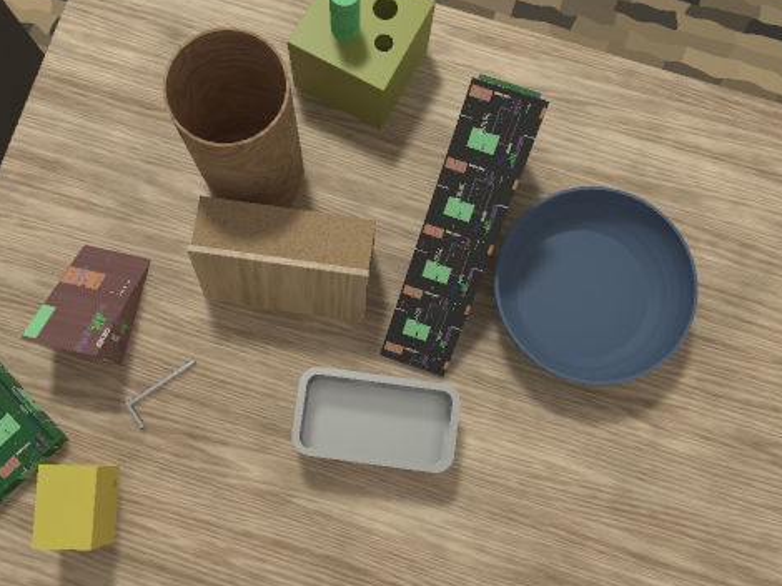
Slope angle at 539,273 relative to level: 0 deg
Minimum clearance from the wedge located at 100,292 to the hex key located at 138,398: 0.028m
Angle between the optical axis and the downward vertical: 14 deg
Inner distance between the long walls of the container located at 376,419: 0.058m
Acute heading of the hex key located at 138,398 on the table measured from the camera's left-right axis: 35 deg
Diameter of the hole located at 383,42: 0.015m
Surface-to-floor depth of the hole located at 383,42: 0.017m
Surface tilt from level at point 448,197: 34 deg
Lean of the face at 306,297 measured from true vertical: 13 deg
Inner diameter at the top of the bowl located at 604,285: 0.156m
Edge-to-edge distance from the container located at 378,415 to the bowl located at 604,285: 0.060m
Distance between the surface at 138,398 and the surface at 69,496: 0.098m
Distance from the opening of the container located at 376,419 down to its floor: 0.035m
